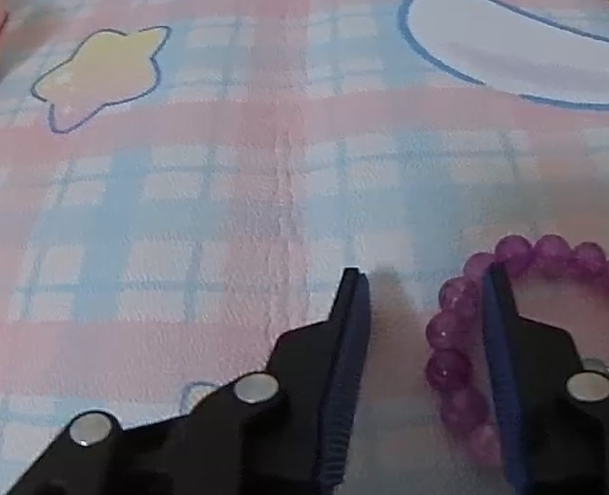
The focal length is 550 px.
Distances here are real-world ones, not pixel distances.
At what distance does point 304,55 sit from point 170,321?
0.372 ft

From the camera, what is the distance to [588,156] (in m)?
0.154

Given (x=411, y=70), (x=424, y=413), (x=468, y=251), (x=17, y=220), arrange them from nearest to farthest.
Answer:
(x=424, y=413) → (x=468, y=251) → (x=17, y=220) → (x=411, y=70)

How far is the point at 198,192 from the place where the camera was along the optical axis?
0.162m

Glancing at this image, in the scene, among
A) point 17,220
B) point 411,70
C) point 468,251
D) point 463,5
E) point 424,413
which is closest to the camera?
point 424,413

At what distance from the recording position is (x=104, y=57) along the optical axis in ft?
0.695

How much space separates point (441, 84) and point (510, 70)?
0.028 m

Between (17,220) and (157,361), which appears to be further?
(17,220)

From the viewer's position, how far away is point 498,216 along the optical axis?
0.145m

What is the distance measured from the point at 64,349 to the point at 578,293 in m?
0.133

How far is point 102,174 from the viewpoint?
0.560 feet

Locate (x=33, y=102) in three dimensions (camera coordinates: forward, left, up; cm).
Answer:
(20.0, 11.3, 5.2)

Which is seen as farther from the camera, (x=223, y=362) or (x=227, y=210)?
(x=227, y=210)

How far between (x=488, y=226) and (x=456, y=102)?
53 mm

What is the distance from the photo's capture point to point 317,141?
0.169 metres

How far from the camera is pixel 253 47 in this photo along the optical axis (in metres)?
0.203

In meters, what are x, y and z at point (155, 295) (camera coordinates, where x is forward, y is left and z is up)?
(0.142, 0.040, -0.013)

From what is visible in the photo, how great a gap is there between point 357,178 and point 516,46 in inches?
3.60

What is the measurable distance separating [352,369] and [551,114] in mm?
119

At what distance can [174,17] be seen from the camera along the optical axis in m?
0.224

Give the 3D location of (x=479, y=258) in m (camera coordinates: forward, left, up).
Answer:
(0.128, -0.042, -0.003)

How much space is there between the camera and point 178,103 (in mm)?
187

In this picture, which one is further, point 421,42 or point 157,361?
point 421,42
